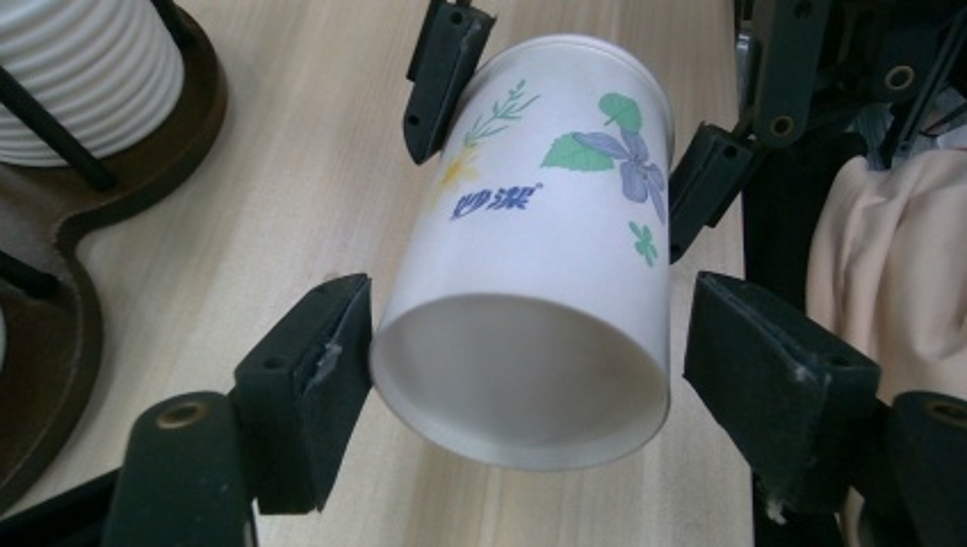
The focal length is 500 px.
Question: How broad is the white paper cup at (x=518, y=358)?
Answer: 1.9 in

